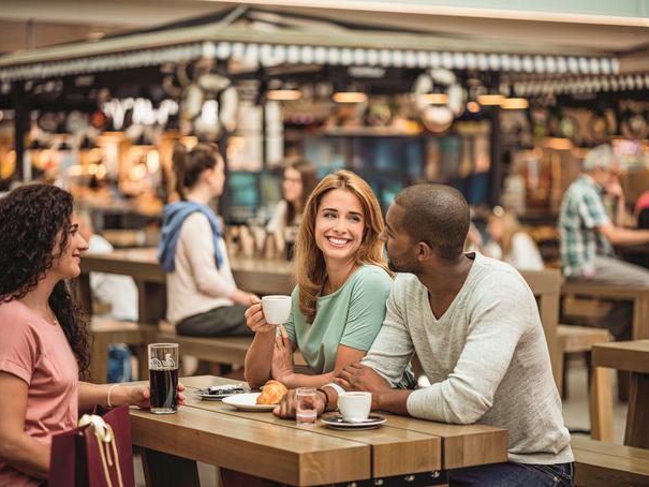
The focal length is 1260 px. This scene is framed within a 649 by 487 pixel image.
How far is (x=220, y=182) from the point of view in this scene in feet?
22.8

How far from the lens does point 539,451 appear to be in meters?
3.42

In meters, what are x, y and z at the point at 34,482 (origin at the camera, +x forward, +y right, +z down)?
(3.22, -0.74, 0.61)

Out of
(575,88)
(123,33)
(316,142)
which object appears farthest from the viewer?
(316,142)

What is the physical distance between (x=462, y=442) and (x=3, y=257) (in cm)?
128

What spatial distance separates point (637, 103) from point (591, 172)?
21.4 ft

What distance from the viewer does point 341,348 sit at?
397 cm

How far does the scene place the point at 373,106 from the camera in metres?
16.9

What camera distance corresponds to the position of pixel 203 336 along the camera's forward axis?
6.78 meters

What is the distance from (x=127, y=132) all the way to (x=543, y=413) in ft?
45.7

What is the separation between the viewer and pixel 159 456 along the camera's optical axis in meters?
3.94

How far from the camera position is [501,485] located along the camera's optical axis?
11.0 ft

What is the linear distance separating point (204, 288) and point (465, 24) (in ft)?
43.1

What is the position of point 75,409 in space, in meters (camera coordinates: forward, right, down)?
(3.43, -0.67, 0.45)

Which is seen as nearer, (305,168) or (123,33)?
(305,168)

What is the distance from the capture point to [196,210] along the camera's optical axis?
6.62 m

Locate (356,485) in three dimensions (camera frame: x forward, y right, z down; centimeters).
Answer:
(304, 8, 58)

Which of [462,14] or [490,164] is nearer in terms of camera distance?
[462,14]

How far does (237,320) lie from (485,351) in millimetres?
3542

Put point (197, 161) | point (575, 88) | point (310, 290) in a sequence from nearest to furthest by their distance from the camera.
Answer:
point (310, 290) → point (197, 161) → point (575, 88)

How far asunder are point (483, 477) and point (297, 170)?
557 cm

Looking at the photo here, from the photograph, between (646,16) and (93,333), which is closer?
(646,16)

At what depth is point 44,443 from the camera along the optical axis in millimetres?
3236
